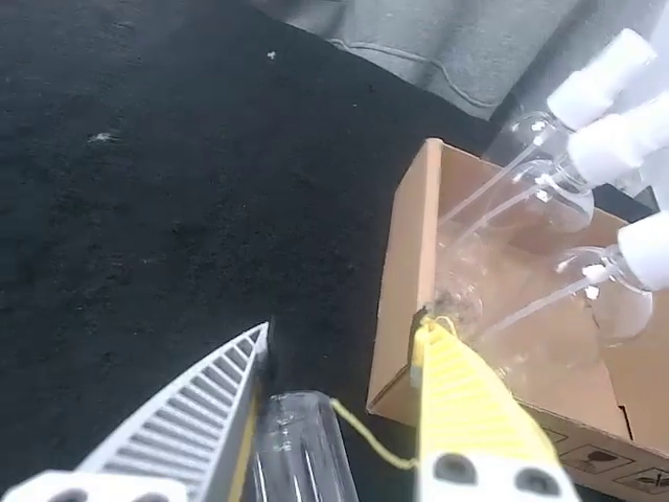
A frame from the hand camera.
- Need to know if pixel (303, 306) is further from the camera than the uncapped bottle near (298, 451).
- yes
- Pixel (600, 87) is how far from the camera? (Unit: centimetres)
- 20.5 cm
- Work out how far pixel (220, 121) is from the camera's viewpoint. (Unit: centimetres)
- 32.7 cm
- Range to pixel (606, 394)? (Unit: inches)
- 10.6 in
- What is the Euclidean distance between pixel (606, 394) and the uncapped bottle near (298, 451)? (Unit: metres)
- 0.205 m
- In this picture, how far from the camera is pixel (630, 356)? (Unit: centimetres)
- 27.0 cm
